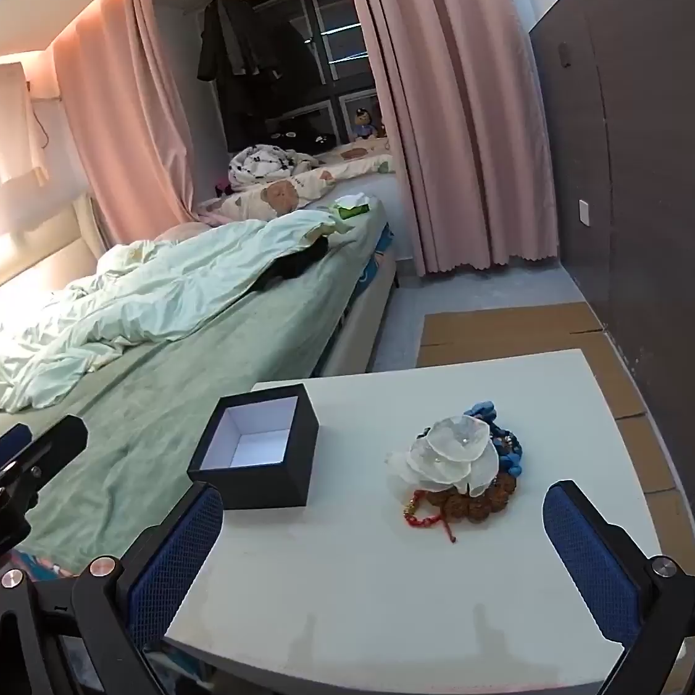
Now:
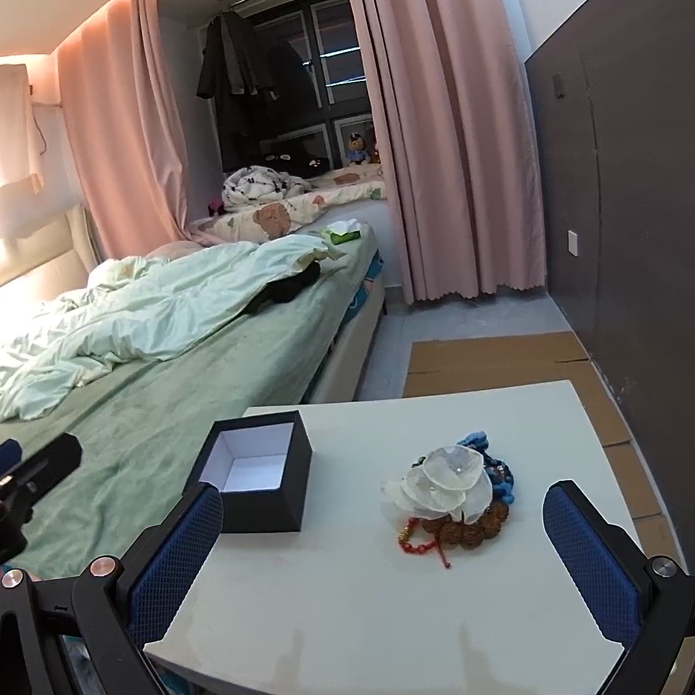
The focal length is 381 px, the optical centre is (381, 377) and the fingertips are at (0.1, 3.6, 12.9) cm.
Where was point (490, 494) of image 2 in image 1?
[497, 465]
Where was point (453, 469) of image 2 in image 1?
[459, 440]
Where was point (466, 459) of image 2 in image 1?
[473, 429]
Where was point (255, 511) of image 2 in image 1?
[260, 487]
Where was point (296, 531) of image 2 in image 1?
[302, 506]
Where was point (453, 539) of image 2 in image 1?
[459, 512]
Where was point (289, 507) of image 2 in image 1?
[294, 482]
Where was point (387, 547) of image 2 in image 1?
[394, 520]
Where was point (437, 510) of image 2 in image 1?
[442, 482]
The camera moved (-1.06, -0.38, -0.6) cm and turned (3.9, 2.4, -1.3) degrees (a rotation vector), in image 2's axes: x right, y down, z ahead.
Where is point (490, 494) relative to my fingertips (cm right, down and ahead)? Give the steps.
Match in image 1: (497, 465)
Lens distortion: too large to triangulate
Estimated depth ≈ 28.4 cm
Right of the camera ≈ 8.7 cm
Down from the camera ≈ 9.3 cm
From the fingertips = (right, down, depth) − fingertips = (8.7, 9.3, 28.4) − (0.1, 3.6, 12.9) = (8.6, 5.7, 15.5) cm
Between the fingers? no
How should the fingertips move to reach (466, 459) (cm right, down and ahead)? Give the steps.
Match in image 1: (473, 429)
Lens distortion: too large to triangulate
Estimated depth ≈ 32.2 cm
Right of the camera ≈ 7.5 cm
Down from the camera ≈ 7.2 cm
From the fingertips = (right, down, depth) − fingertips = (7.5, 7.2, 32.2) − (0.1, 3.6, 12.9) = (7.4, 3.6, 19.3) cm
Between the fingers? no
